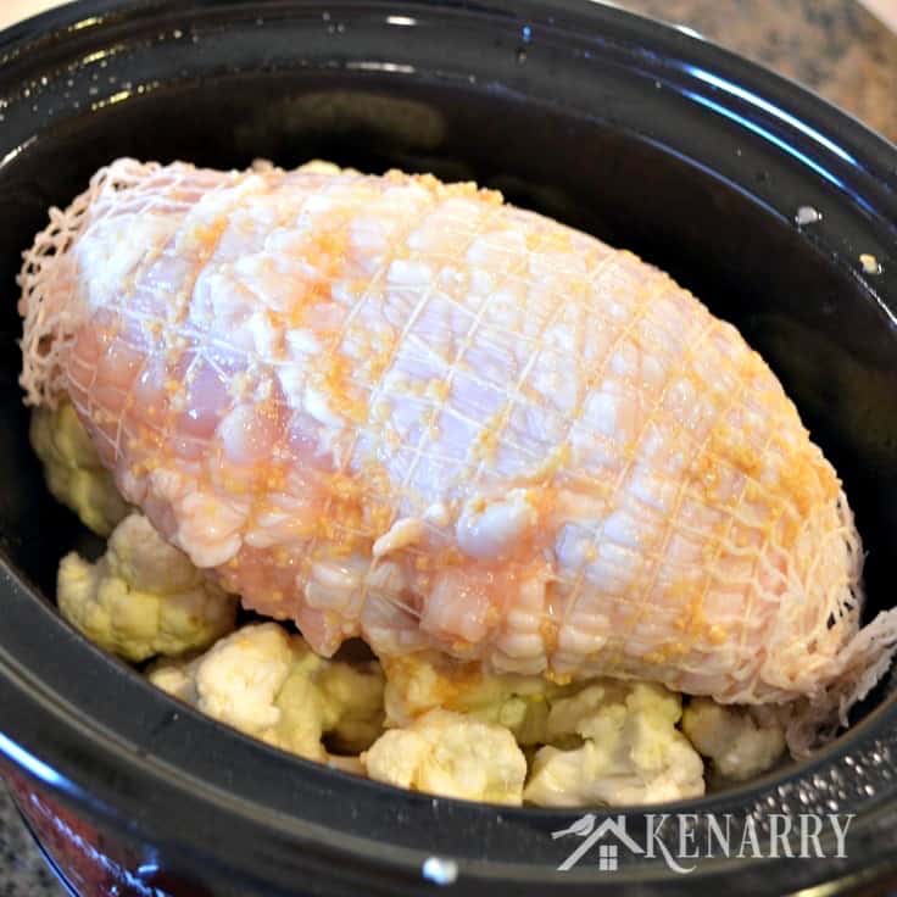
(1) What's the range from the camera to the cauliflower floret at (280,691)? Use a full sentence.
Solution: Along the camera's viewing axis, the cauliflower floret at (280,691) is 17.0 in out.
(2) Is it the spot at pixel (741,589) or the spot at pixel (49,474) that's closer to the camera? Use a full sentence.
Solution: Of the spot at pixel (741,589) and the spot at pixel (49,474), the one in front from the camera's view is the spot at pixel (741,589).
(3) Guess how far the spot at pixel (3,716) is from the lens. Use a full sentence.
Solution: In this image, the depth of the spot at pixel (3,716) is roughly 14.1 in.
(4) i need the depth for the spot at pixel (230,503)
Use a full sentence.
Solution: In camera coordinates, the spot at pixel (230,503) has a depth of 16.4 in.
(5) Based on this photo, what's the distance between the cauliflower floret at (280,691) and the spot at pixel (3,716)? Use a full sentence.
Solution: Measured in 3D, the distance from the cauliflower floret at (280,691) to the spot at pixel (3,716) is 3.6 in.
